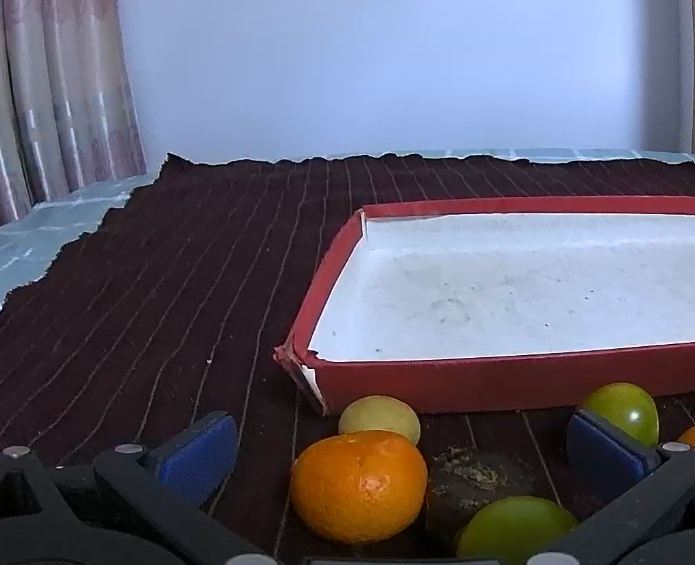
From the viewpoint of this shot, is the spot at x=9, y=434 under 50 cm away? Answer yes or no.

Yes

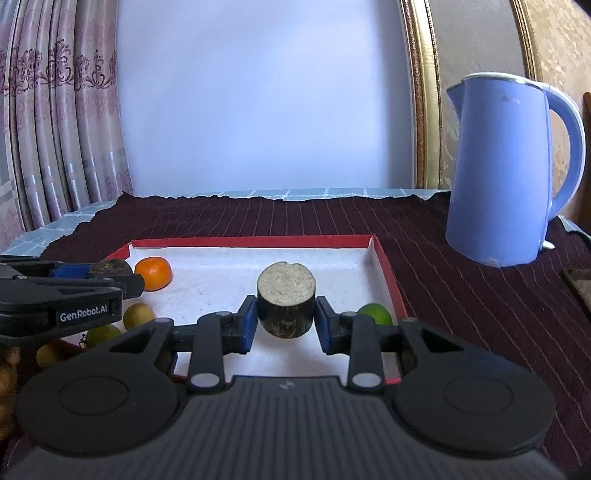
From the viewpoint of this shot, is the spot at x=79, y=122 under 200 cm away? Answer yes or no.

Yes

